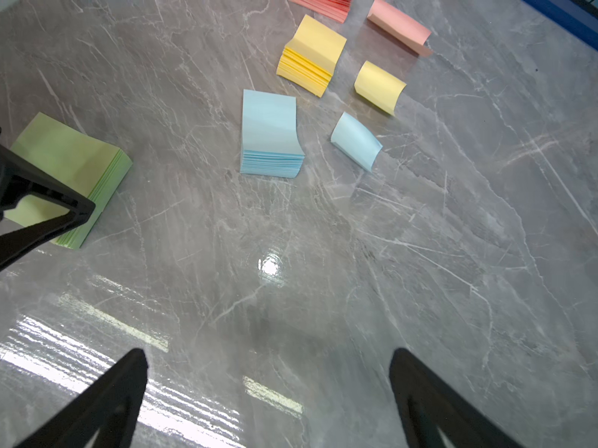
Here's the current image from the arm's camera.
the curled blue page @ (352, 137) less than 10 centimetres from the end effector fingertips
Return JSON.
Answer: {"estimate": false}
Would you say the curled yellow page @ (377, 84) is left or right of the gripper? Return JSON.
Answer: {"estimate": "right"}
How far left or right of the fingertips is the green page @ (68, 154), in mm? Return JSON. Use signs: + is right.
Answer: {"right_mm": -157}
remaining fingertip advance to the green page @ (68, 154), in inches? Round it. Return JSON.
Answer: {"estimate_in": 5}
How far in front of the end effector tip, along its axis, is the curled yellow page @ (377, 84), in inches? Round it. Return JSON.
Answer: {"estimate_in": 10}
